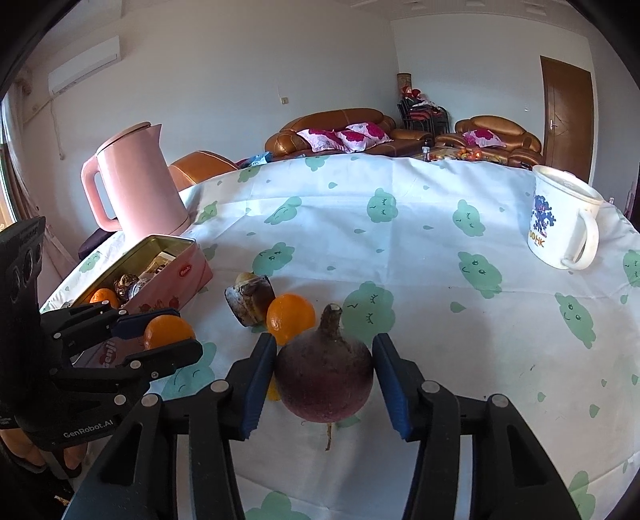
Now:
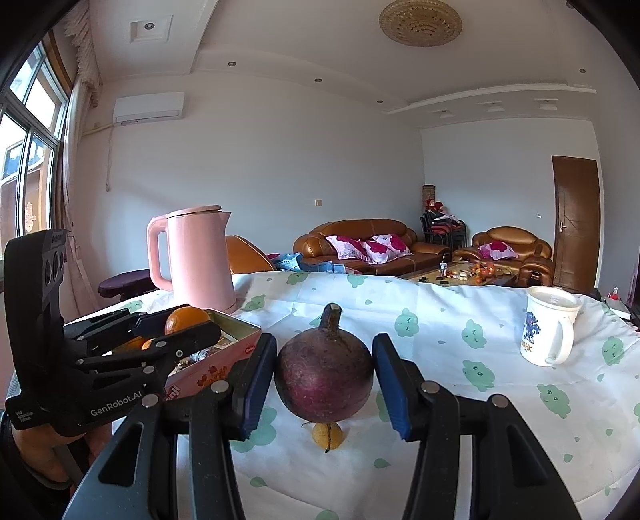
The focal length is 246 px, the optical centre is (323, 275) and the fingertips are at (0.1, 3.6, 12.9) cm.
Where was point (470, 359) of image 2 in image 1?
[467, 250]
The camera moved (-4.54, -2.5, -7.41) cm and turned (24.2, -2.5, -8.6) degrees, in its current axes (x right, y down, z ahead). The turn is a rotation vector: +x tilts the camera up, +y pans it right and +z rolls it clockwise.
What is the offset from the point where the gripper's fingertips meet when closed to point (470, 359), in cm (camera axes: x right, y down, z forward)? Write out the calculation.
Same point in image 1: (467, 250)
Lens distortion: too large to triangulate
Depth by eye: about 28.4 cm
Right of the camera: about 20.5 cm
Down from the camera: about 11.6 cm
From the fingertips = (right, down, depth) - fingertips = (20.5, 11.6, 28.4) - (0.1, 3.6, 12.9) = (20.4, 8.0, 15.5) cm
Is that point where the fingertips would close? no
